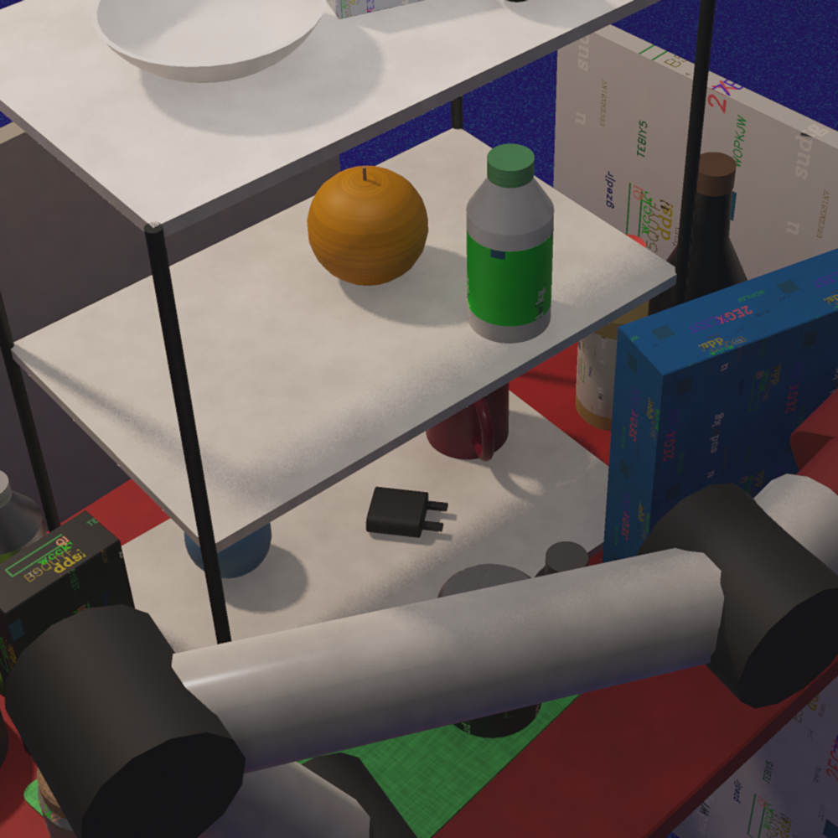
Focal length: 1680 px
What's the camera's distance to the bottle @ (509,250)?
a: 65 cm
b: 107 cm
b
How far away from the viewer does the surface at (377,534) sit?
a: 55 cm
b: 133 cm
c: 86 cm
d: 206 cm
b
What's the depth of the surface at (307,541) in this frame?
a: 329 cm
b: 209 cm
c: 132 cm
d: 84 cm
c
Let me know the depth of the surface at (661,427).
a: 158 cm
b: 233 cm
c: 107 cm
c
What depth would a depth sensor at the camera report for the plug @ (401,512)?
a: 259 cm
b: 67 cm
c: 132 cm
c
